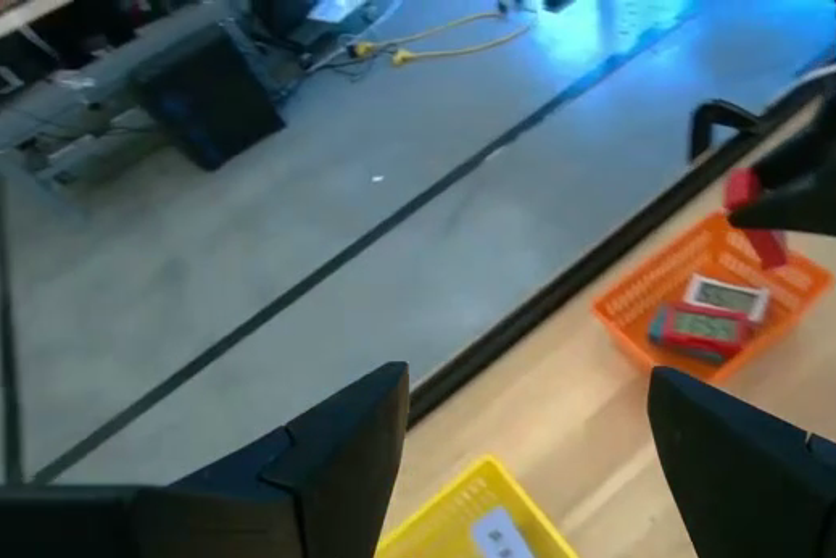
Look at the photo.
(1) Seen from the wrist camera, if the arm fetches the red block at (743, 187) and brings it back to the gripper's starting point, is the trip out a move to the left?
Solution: No.
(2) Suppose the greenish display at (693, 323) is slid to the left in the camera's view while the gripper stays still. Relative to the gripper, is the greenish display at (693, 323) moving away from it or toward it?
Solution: Toward it.
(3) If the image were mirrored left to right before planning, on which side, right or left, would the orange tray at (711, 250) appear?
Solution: Left.
